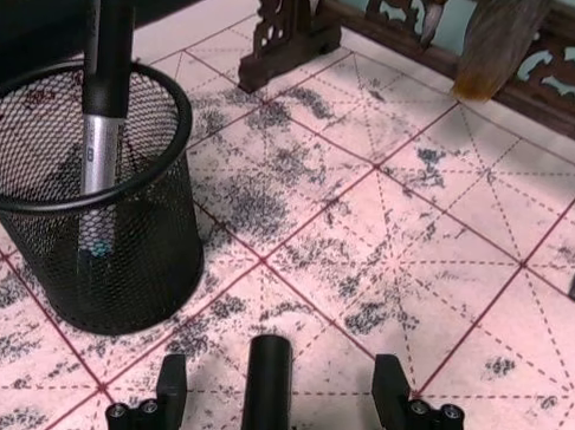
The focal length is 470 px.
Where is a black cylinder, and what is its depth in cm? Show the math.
Pixel: (270, 358)
Endpoints: (246, 388), (290, 392)
Apparent size = sqrt((290 - 246)^2 + (392 - 388)^2) = 44 px
True size: about 1.8 cm
Depth = focal length * true size / apparent size = 470 * 1.8 / 44 = 19.2 cm
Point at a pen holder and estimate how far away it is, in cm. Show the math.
Pixel: (15, 148)
Endpoints: (64, 64), (86, 330)
Apparent size = sqrt((86 - 64)^2 + (330 - 64)^2) = 267 px
True size: about 12.1 cm
Depth = focal length * true size / apparent size = 470 * 12.1 / 267 = 21.3 cm
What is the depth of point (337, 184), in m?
0.28
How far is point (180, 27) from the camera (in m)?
0.40
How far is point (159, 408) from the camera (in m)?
0.14
